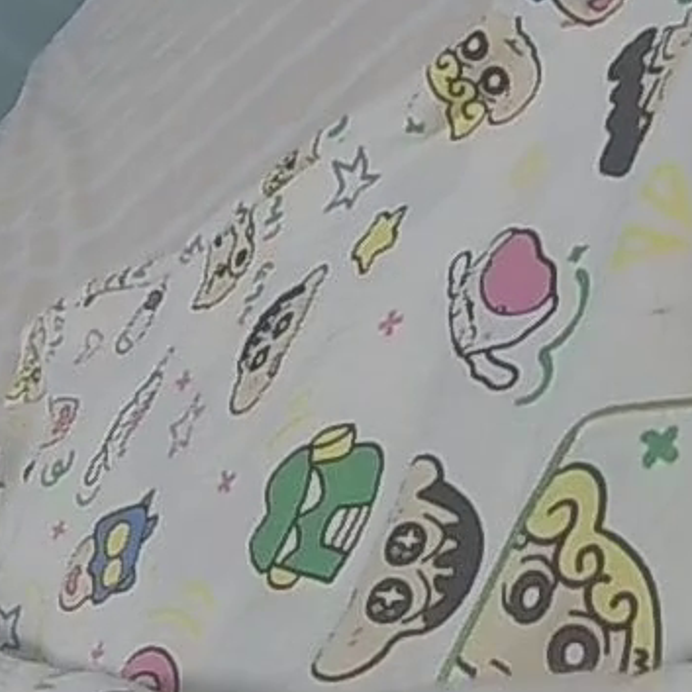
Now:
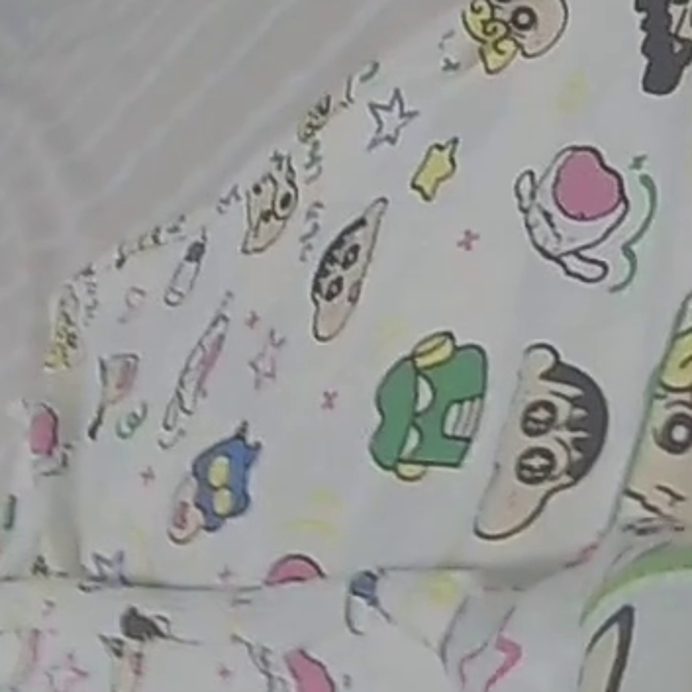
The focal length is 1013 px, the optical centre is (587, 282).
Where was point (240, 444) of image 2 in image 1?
[141, 513]
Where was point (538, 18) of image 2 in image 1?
[509, 81]
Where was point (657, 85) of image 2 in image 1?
[613, 165]
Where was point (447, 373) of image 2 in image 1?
[340, 472]
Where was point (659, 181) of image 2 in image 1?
[593, 277]
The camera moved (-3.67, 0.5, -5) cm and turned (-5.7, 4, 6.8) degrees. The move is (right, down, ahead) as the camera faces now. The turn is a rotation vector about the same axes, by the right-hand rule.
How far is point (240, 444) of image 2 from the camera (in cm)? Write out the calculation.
Match in image 1: (141, 513)
Lens distortion: too large to triangulate
Depth by eye ~ 37.9 cm
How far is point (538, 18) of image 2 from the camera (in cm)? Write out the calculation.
Match in image 1: (509, 81)
Lens distortion: small
Corrected for the turn = (509, 81) rotated by (5.7, -4, -6.8) degrees = (404, -13)
Shift in x = 404 - 538 = -134 px
Pixels from centre = 404 - 587 = -183 px
Depth = (focal length * move right - pixels from centre * move ahead) / shift = (1013 * (-3.67) - (-183) * (-5)) / (-134) = (-3717.71 - 915) / (-134) = -4632.71 / (-134) = 34.6 cm
